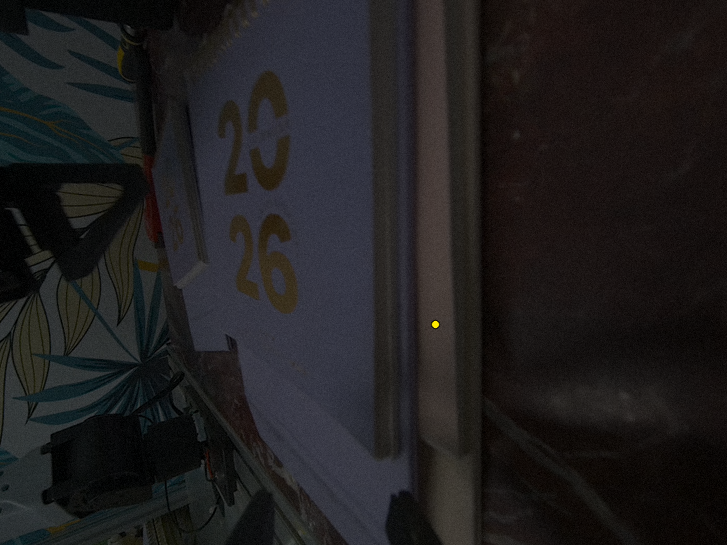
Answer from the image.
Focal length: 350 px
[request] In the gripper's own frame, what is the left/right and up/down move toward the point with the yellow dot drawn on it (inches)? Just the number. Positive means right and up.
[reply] 1.1, 1.7
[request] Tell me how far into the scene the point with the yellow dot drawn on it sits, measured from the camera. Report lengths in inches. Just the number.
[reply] 3.7
